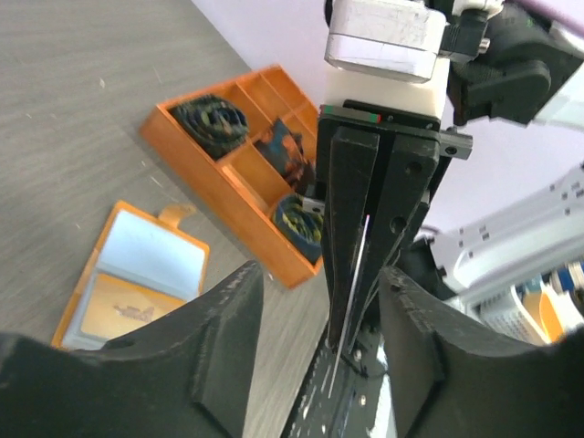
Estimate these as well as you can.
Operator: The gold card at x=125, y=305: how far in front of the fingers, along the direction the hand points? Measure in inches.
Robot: ~3 inches
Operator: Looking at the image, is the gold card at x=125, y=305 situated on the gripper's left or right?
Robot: left
